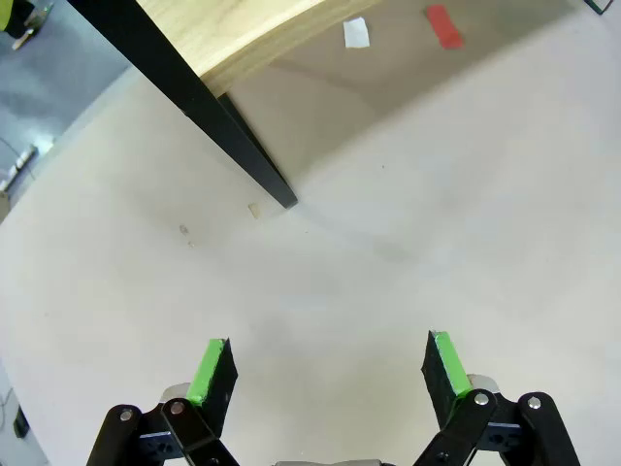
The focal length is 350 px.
What's the front-to-back distance from the black shelf leg near <244, 156> to the red scrap near <445, 25>, relative to the camera in centimeters? Return JSON.
Answer:
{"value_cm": 10.5}
What's the as-the-crow-flies distance from the spot at <454, 121> to the white scrap near <356, 32> in centimeters? Return JSON.
Answer:
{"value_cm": 11.5}
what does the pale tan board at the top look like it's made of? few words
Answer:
Light-coloured wood
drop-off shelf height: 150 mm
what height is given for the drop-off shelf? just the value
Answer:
150 mm
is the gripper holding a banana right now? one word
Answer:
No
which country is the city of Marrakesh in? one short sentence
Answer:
Marrakesh is in Morocco.
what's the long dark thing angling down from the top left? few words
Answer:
A black support leg
Distance of the white scrap near <356, 32> from the lens in centimeters? Return JSON.
Answer:
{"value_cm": 26.6}
